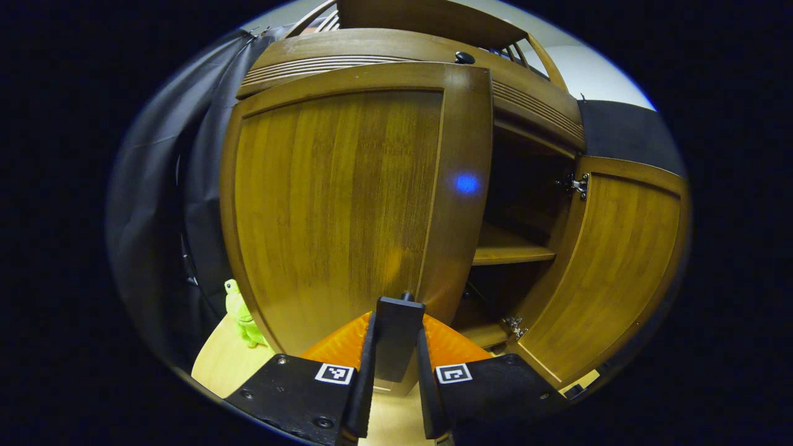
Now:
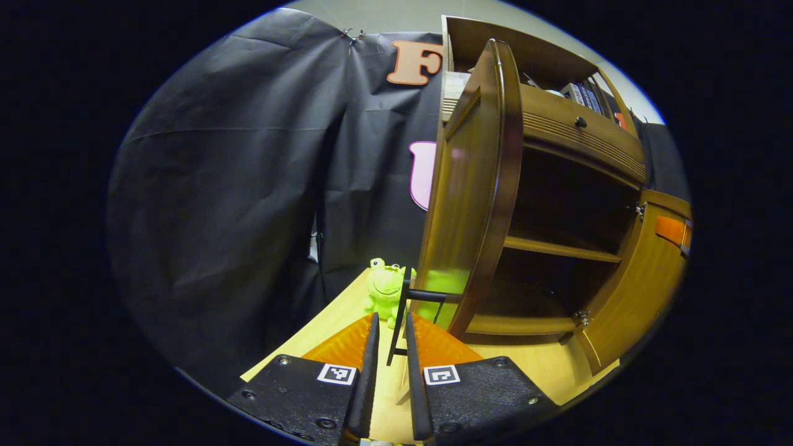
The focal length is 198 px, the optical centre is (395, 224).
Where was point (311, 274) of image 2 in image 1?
[196, 297]
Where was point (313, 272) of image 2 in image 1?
[197, 296]
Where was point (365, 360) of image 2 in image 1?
on the gripper
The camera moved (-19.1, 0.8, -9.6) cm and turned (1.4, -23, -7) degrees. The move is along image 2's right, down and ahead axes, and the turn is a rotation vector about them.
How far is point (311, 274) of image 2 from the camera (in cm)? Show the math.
Same point in image 1: (196, 297)
Lens distortion: too large to triangulate
Depth by eye ≈ 66.1 cm
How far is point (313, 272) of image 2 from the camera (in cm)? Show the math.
Same point in image 1: (197, 296)
Lens distortion: too large to triangulate
Depth by eye ≈ 66.4 cm
